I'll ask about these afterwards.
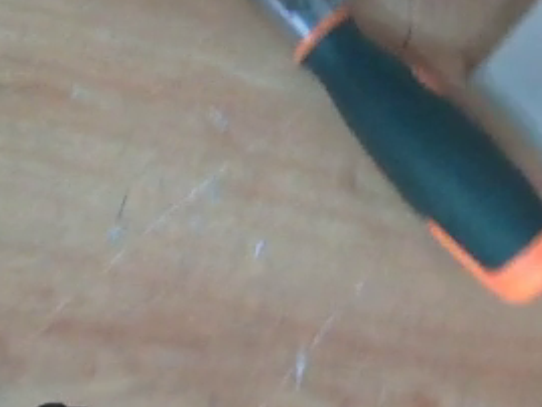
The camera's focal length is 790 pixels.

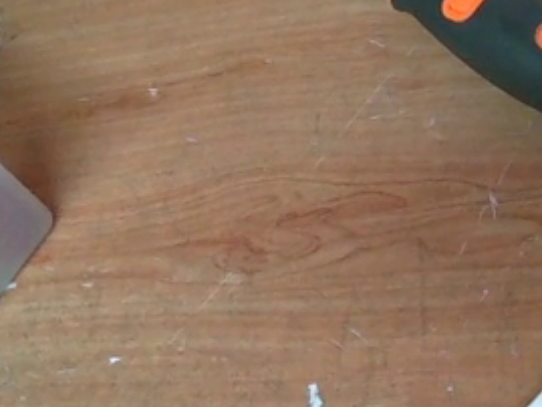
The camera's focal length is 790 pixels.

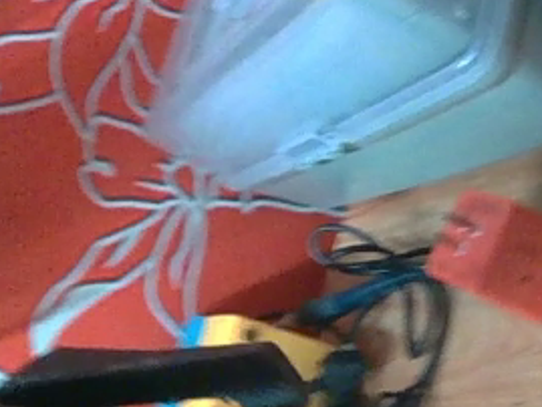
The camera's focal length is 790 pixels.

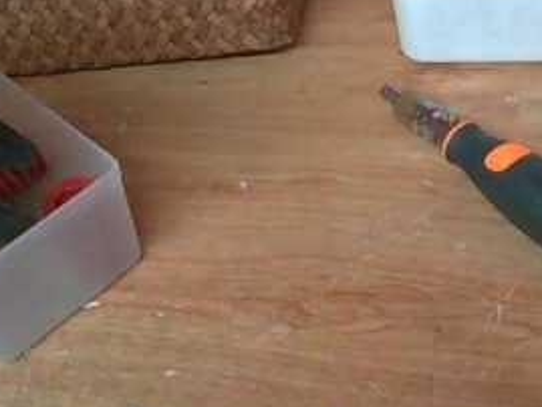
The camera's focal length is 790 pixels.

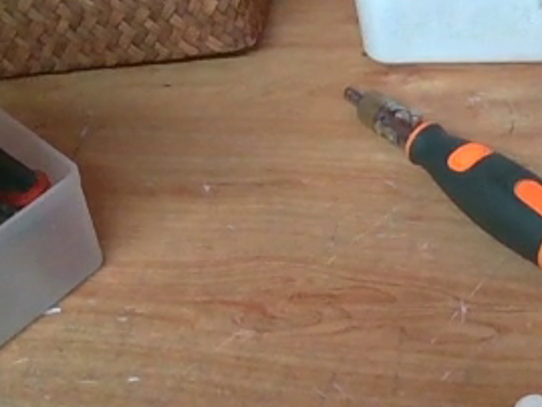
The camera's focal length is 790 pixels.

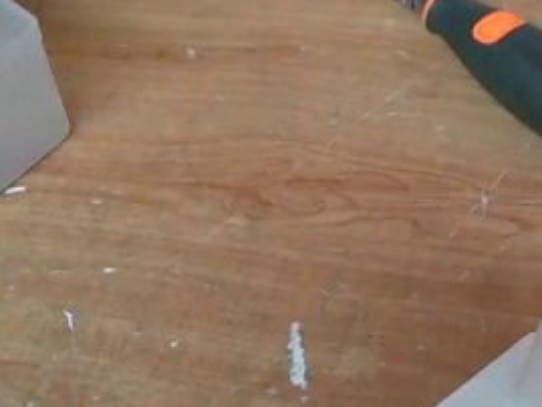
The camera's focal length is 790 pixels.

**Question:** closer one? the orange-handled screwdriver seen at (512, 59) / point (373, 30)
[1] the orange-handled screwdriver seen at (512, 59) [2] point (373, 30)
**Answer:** [1]

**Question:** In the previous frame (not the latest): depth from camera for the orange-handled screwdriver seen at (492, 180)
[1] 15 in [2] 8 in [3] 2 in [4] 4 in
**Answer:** [1]

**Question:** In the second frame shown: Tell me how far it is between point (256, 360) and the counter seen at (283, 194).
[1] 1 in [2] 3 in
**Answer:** [2]

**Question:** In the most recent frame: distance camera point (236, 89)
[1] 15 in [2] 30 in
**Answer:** [1]

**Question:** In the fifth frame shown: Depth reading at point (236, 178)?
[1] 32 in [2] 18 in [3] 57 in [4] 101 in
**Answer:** [2]

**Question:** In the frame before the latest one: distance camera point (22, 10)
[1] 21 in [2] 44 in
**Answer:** [1]

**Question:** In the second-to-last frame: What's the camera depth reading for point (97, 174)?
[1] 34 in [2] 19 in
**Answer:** [2]

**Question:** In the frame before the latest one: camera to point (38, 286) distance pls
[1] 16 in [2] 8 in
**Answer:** [1]

